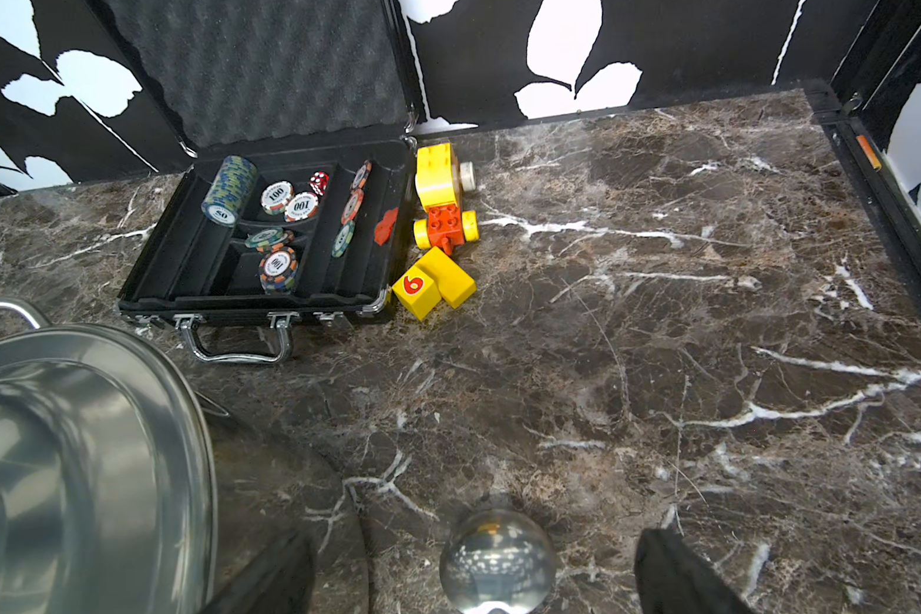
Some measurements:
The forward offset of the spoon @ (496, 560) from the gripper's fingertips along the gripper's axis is 9.4 cm.
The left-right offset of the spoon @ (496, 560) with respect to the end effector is 1.6 cm right.
